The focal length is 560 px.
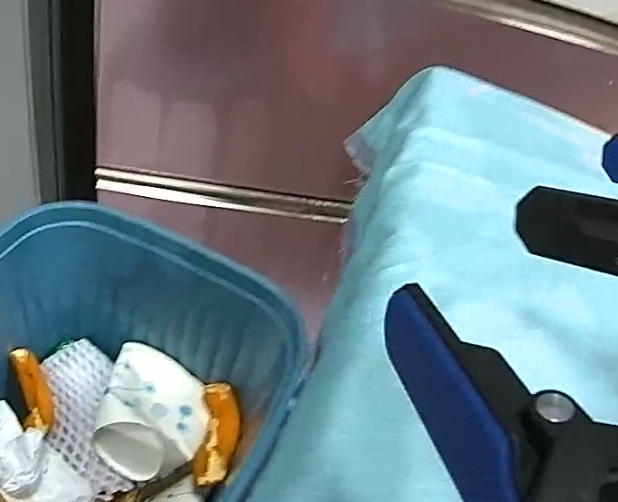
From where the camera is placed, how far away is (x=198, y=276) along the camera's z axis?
320 millimetres

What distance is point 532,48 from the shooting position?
0.582m

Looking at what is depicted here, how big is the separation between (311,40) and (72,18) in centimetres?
26.9

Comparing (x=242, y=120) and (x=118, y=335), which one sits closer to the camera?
(x=118, y=335)

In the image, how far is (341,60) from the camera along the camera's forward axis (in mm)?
575

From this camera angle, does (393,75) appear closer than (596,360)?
No

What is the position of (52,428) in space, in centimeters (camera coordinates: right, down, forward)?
(-15.6, 12.1, 32.4)

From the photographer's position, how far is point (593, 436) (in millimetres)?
74

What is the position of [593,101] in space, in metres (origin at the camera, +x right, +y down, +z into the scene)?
(0.376, -0.167, 0.642)

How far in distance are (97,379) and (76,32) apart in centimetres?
41.2

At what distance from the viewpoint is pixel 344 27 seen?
1.795 ft

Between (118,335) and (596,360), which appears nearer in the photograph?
(596,360)

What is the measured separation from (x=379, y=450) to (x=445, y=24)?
479 millimetres

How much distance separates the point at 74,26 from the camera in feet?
1.810

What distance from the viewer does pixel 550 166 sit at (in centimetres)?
37.5

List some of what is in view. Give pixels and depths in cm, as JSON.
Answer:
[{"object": "light blue cloth", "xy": [469, 280], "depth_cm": 28.0}]

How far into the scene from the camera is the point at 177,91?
58.9 centimetres

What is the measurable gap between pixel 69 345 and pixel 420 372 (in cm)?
31.7
